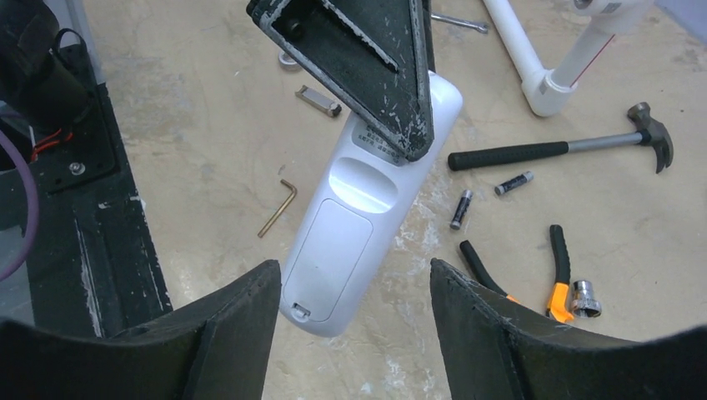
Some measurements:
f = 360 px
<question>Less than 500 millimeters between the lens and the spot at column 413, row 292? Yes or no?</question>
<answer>yes</answer>
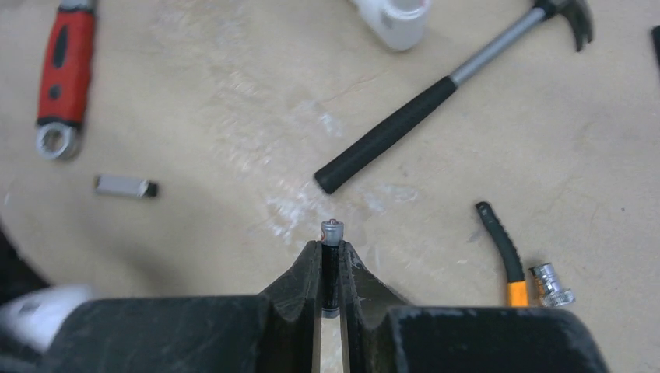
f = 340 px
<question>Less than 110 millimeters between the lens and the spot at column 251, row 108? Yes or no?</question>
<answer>no</answer>
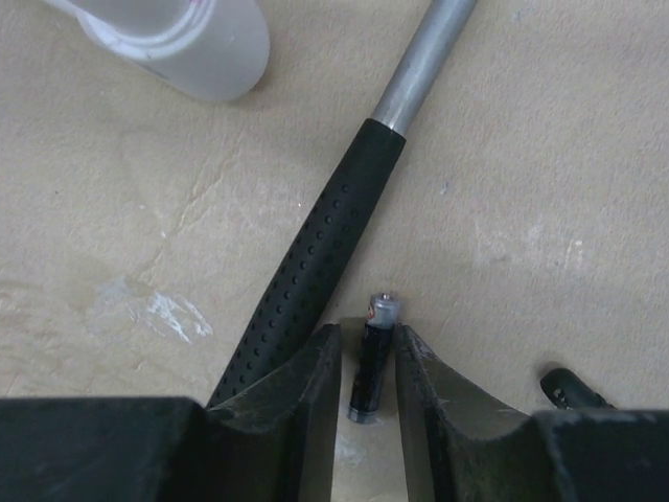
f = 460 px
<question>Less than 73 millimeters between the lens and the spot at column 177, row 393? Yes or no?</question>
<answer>no</answer>
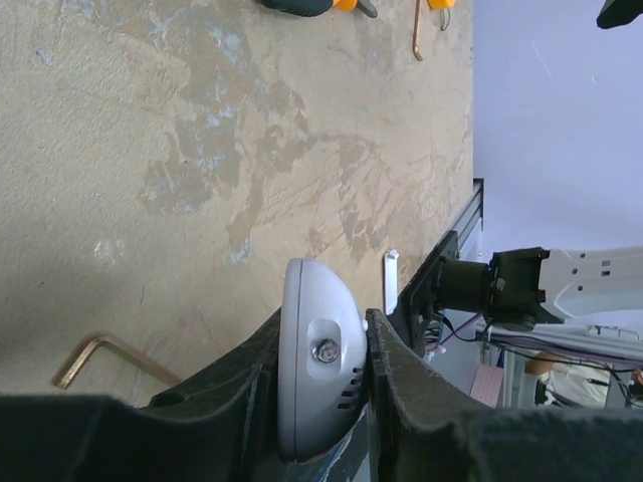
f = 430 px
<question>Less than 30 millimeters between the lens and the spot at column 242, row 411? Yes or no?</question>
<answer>no</answer>
